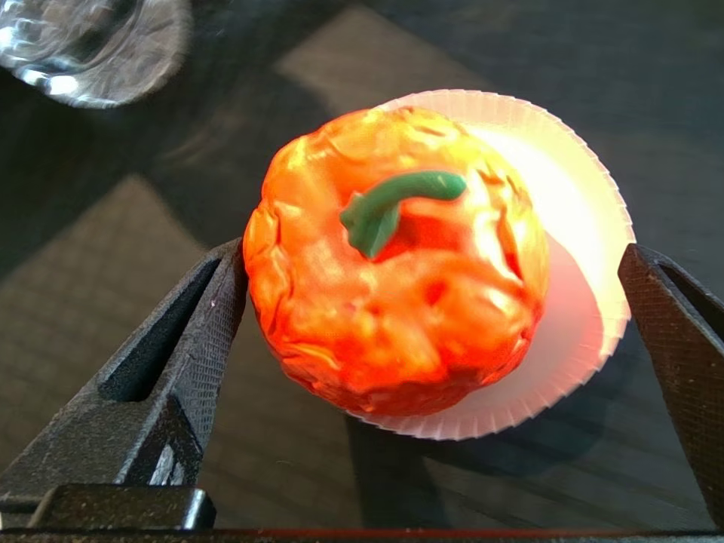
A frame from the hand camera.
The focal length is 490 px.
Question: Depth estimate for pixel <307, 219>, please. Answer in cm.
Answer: 9.2 centimetres

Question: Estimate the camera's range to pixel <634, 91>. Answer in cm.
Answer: 15.1 centimetres

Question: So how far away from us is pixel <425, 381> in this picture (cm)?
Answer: 9.0 centimetres

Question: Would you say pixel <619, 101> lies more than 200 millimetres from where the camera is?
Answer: no

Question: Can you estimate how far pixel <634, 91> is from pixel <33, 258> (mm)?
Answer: 231 millimetres

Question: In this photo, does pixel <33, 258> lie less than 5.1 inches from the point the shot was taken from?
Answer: no

